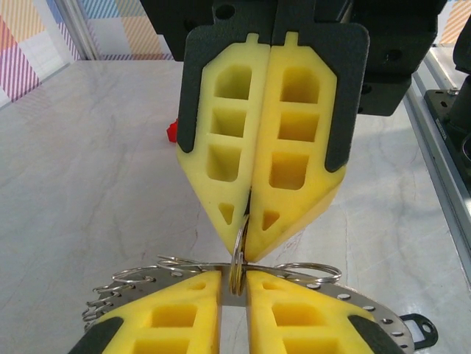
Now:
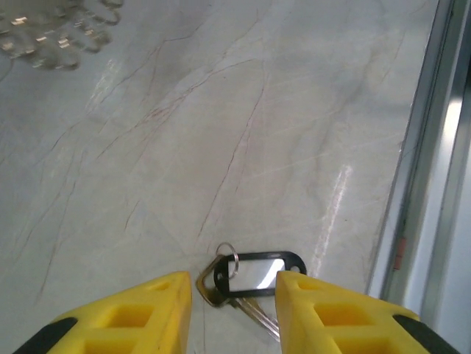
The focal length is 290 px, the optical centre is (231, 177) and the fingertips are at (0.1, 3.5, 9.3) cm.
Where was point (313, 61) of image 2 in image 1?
[368, 198]
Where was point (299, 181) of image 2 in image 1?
[396, 267]
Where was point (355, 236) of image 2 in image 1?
[455, 296]
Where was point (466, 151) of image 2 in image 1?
out of view
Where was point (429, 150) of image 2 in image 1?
out of view
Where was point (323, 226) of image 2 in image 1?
[428, 293]
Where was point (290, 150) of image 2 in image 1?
[380, 250]
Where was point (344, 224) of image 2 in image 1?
[442, 289]
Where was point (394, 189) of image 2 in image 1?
[462, 261]
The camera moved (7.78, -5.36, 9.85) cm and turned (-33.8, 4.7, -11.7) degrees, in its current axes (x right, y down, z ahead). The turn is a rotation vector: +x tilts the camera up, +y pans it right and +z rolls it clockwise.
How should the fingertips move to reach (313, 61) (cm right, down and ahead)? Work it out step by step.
Same point in image 1: (368, 198)
Lens distortion: small
Without the rotation = (368, 198) rotated by (33.8, -4.7, 11.7) degrees = (364, 46)
Shift in x = 364 - 313 = 51 px
Pixels from centre = 364 - 231 = 133 px
Depth = (focal length * move right - pixels from centre * move ahead) / shift = (290 * 7.78 - 133 * 9.85) / 51 = (2256.2 - 1310.05) / 51 = 946.15 / 51 = 18.6 cm
Right of the camera = (x - centre x) * depth / focal length = (313 - 231) * 18.6 / 290 = 5.3 cm
Down from the camera = (y - centre y) * depth / focal length = (61 - 177) * 18.6 / 290 = -7.4 cm
Offset = (right, down, depth) - fingertips = (5.3, -7.4, 18.6) - (0.1, 3.5, 9.3) = (5.2, -10.9, 9.3) cm
If I closed now, would that point be between the fingertips? no
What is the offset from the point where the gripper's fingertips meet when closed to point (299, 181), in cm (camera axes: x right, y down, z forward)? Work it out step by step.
Same point in image 1: (396, 267)
Lens distortion: small
Without the rotation = (396, 267) rotated by (33.8, -4.7, 11.7) degrees = (358, 120)
Shift in y = 120 - 181 = -61 px
Pixels from centre = 120 - 177 = -57 px
Depth = (focal length * move down - pixels from centre * move ahead) / shift = (290 * (-5.36) - (-57) * 9.85) / (-61) = (-1554.4 - (-561.45)) / (-61) = -992.95 / (-61) = 16.3 cm
Right of the camera = (x - centre x) * depth / focal length = (299 - 231) * 16.3 / 290 = 3.8 cm
Down from the camera = (y - centre y) * depth / focal length = (181 - 177) * 16.3 / 290 = 0.2 cm
Offset = (right, down, depth) - fingertips = (3.8, 0.2, 16.3) - (0.1, 3.5, 9.3) = (3.7, -3.3, 7.0) cm
If I closed now, would that point be between the fingertips? no
